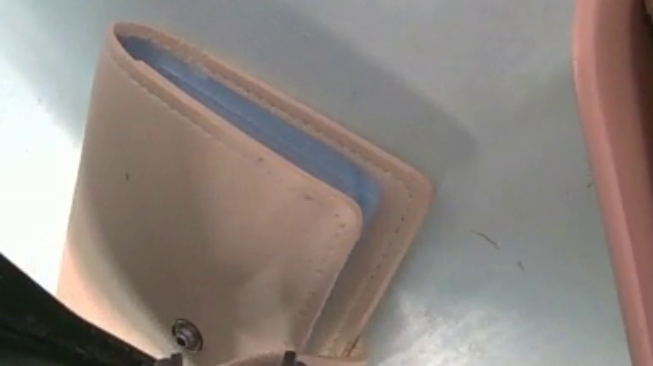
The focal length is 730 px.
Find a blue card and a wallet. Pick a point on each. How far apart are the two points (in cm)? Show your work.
Blue card: pixel (274, 122), depth ≈ 14.9 cm
Wallet: pixel (223, 223), depth ≈ 14.6 cm
Gap in the image plane ≈ 2.3 cm
Depth gap = 14.9 - 14.6 = 0.3 cm
Distance = sqrt(gap in the image plane^2 + depth gap^2) = sqrt(2.3^2 + 0.3^2) = 2.3 cm
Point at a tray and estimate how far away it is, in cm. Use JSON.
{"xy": [621, 223], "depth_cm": 8.8}
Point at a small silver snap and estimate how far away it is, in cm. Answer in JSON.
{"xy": [188, 334], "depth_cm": 16.1}
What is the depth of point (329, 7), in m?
0.141
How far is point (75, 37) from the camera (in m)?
0.177
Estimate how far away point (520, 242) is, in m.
0.141
